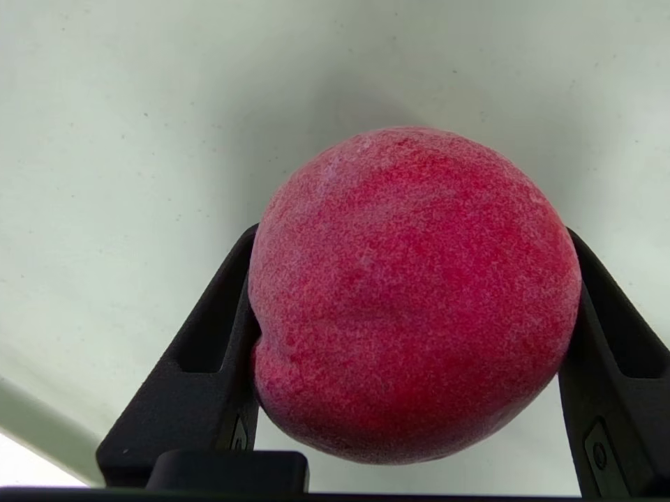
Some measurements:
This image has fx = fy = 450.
[request] Which one's nearer, the red-pink peach at x=411, y=293 or the point at x=424, y=97?
[reply] the red-pink peach at x=411, y=293
[request] What's the distance from my viewpoint to the point at x=660, y=314? Roughly is fine. Write numbers in words.
[reply] five inches
[request] Give me the depth of the point at x=472, y=177. Roughly is fine. Write numbers in words.
[reply] three inches
[request] Let me know whether the point at x=376, y=209 is farther from the camera than 1.5 inches. Write 1 for yes and 0 for no.
[reply] 1
[request] Taking the point at x=661, y=265 as the reference, how far behind it is the point at x=125, y=236 in depth? Roughly is fine. Write numbers in words.
[reply] one inch
[request] how far is it the red-pink peach at x=411, y=293 to the point at x=125, y=236
Roughly is fine. Write numbers in words.
[reply] four inches
[request] Check: the point at x=319, y=321 nearer than 6 inches to camera? Write 1 for yes and 0 for no.
[reply] 1
